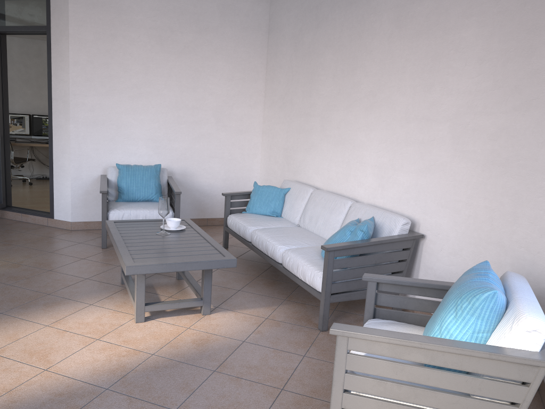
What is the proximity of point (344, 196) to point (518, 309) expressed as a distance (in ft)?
8.80

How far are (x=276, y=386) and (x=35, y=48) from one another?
894cm

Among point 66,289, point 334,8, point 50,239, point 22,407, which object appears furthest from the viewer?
point 50,239

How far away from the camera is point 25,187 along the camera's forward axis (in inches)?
334

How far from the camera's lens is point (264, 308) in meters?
3.53

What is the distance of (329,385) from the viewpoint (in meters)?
2.55

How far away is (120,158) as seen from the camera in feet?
17.9

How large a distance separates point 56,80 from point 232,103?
2.01 m

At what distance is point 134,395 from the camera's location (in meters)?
2.34

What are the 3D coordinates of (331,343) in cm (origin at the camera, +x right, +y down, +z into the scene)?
(38, 89, 305)

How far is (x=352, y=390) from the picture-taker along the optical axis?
1877 mm

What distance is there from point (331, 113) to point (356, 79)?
483 millimetres

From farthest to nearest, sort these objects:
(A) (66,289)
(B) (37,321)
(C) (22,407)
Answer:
(A) (66,289) > (B) (37,321) > (C) (22,407)

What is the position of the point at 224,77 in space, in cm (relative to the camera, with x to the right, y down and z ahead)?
(-58, -155, 578)

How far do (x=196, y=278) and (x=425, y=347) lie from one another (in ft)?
8.65

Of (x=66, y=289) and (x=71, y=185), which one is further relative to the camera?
(x=71, y=185)

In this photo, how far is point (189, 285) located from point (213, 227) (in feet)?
7.62

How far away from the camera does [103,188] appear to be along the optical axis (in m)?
4.74

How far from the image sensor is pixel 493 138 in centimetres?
288

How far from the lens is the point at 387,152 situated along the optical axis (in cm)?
381

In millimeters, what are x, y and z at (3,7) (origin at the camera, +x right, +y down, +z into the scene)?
(-3014, -2213, 5297)

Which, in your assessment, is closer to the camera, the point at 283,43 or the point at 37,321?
the point at 37,321
